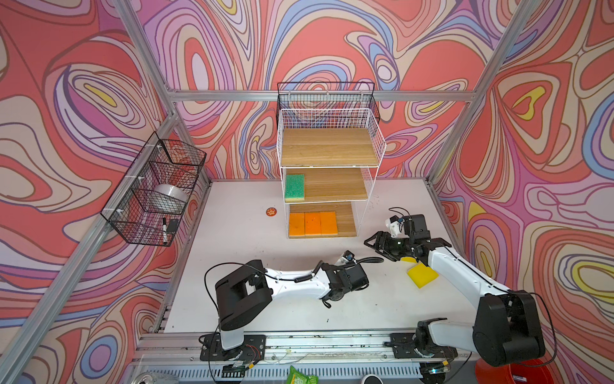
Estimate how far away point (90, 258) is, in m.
0.561
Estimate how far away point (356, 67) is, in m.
0.884
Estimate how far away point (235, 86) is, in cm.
91.7
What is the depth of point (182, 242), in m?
1.034
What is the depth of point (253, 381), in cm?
69.3
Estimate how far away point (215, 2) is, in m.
0.729
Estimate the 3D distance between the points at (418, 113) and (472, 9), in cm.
35.7
